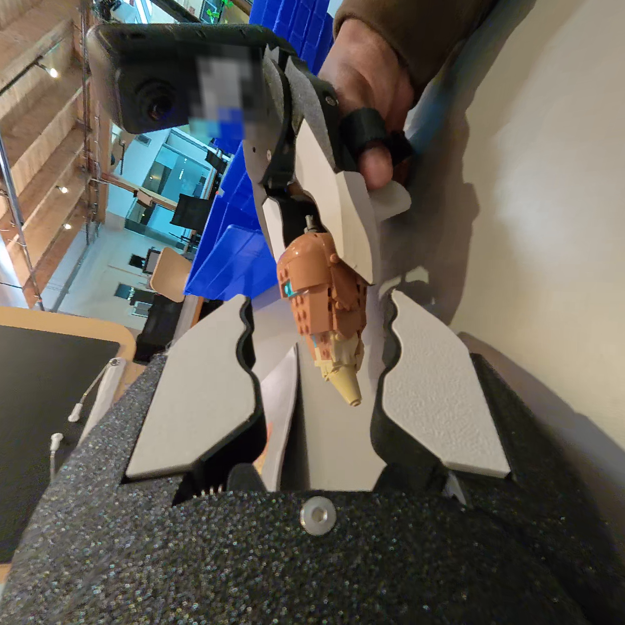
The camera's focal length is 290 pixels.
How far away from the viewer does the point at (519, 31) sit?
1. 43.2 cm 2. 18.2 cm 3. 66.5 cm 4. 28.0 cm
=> 2.
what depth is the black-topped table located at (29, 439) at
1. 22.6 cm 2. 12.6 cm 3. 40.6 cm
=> 3.
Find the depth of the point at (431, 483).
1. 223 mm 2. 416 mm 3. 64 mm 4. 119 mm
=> 3.
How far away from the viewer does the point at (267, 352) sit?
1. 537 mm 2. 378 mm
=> 2.
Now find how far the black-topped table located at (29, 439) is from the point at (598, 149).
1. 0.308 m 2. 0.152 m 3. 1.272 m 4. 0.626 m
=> 4.
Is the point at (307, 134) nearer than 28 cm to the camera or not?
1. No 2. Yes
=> 2.
